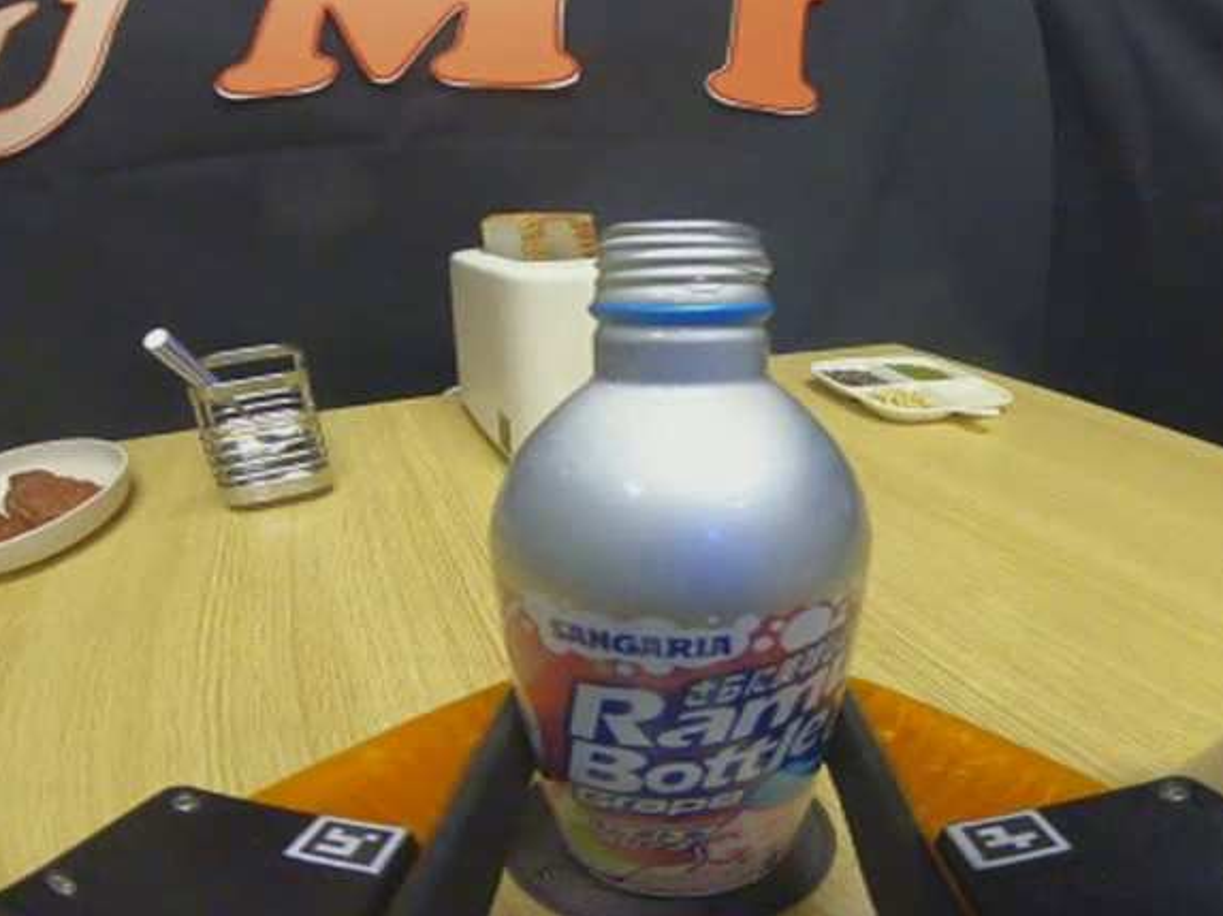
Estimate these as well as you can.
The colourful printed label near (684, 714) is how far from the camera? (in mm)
96 millimetres
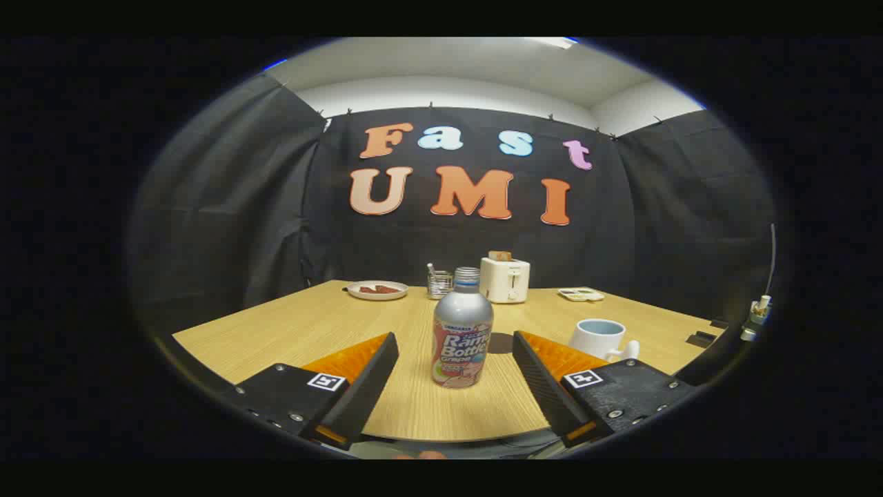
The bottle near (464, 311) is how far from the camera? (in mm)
198 millimetres
